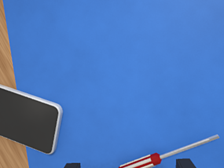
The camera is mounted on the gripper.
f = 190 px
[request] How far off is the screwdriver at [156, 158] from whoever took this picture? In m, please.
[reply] About 0.202 meters.
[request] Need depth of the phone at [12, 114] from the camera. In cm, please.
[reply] That's 25.9 centimeters.
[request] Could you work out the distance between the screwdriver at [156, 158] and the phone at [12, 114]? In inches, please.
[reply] About 7.7 inches, straight-line.
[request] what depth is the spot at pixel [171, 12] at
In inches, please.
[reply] Maybe 7.5 inches.
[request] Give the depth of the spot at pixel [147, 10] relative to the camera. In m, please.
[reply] Roughly 0.197 meters.
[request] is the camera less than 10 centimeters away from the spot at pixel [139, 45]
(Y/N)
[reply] N
